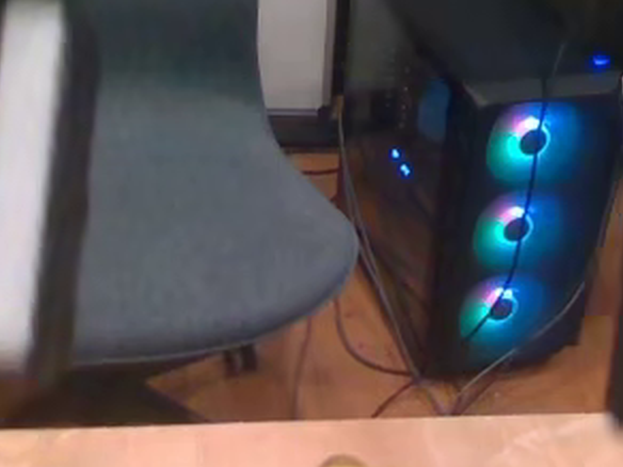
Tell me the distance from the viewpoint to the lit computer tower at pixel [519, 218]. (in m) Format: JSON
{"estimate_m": 1.65}
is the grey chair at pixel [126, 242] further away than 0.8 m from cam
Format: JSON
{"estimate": true}
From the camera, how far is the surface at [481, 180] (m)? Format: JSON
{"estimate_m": 1.60}
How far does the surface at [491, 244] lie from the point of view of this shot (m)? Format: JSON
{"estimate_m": 1.67}
